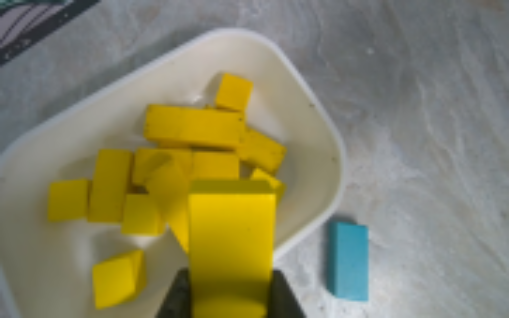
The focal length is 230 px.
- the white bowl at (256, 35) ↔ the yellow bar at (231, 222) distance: 15.8 cm.
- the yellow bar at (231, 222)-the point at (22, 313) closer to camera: The yellow bar at (231, 222).
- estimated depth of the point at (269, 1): 27.1 cm.
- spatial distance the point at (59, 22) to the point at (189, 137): 22.1 cm.
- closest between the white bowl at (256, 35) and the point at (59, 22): The white bowl at (256, 35).
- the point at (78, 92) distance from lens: 21.6 cm.
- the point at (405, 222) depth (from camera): 24.7 cm.
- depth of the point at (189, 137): 19.5 cm.
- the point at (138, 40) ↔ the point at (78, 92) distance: 8.5 cm.
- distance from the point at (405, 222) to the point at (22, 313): 31.7 cm.
